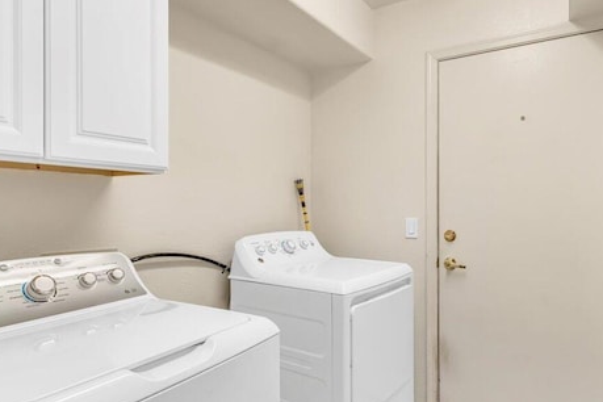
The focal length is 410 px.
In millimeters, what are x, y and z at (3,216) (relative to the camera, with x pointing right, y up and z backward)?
(-950, -51, -1347)

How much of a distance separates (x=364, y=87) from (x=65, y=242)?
74.7 inches

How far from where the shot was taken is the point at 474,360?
2.22 metres

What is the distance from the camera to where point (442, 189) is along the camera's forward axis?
7.71ft

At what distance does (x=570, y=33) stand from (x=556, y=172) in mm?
686

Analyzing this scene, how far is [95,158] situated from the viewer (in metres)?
1.23

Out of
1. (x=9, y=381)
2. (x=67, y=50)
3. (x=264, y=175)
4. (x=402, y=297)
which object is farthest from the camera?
(x=264, y=175)

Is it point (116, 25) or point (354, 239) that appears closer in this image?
point (116, 25)

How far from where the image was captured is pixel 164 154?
4.72 ft

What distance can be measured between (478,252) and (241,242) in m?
1.30

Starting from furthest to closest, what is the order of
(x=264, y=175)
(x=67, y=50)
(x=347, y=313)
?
(x=264, y=175)
(x=347, y=313)
(x=67, y=50)

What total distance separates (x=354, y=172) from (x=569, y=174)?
119cm

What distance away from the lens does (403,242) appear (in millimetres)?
2450

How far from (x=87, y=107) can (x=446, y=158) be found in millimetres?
1837

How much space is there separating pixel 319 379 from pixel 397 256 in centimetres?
104

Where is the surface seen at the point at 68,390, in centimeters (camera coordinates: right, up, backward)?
(-41, -34, -73)

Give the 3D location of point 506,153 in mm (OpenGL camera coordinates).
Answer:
(1101, 254, -2157)

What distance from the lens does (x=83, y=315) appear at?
3.88ft

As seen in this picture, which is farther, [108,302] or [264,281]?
[264,281]

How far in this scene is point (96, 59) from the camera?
1239 millimetres

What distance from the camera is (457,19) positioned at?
2.31m

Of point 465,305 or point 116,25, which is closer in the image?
point 116,25

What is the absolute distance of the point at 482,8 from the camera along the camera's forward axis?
2239 millimetres
